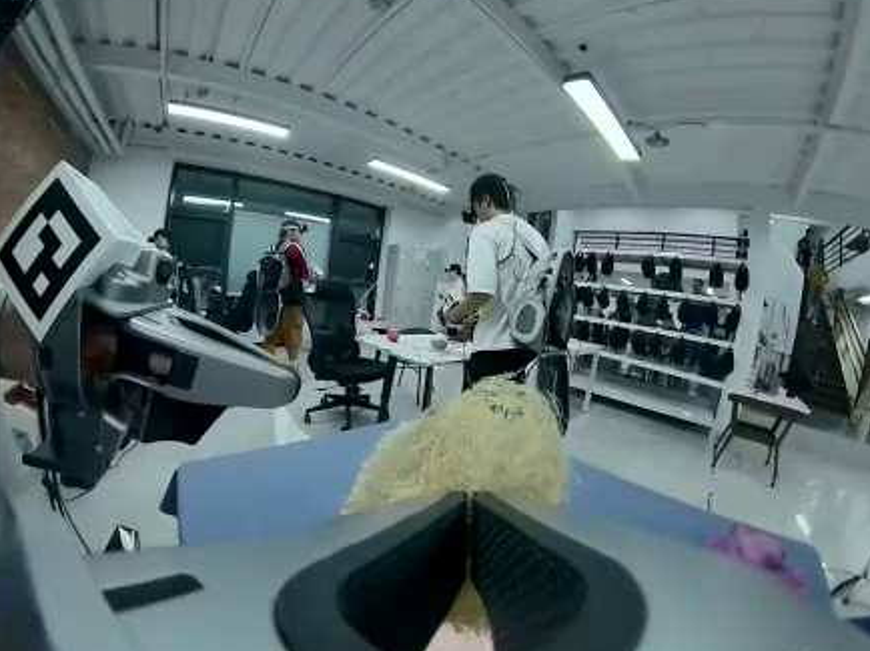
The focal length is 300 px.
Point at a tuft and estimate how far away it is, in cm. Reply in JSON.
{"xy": [464, 441], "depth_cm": 12.0}
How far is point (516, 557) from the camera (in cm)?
7.6
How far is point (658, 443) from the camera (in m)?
2.32
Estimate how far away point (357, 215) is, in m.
4.65
